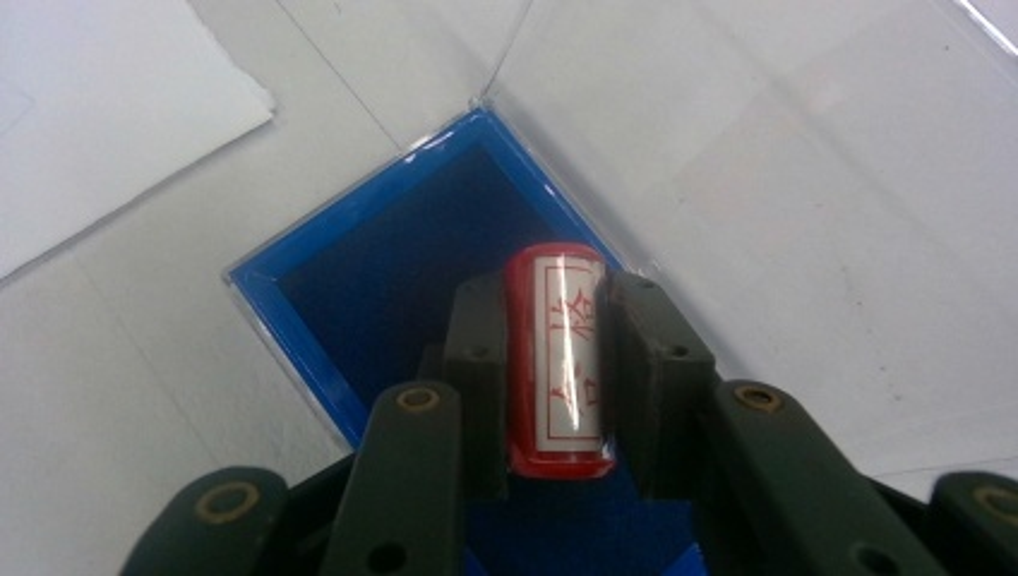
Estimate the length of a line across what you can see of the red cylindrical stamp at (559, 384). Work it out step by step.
Physical size ≈ 4.1 cm
Opposite edges: (555, 243), (562, 476)
Apparent size = √((562 − 555)² + (476 − 243)²) = 233 px
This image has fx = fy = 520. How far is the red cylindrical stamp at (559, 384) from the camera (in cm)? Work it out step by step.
Distance from the camera = focal length × physical size / apparent size = 520 × 4.1 / 233 = 9.2 cm
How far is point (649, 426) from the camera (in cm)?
7.5
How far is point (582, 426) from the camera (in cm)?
8.6
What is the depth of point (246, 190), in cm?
15.3
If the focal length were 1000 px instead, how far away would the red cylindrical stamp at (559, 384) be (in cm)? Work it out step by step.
Distance from the camera = focal length × physical size / apparent size = 1000 × 4.1 / 233 = 17.6 cm
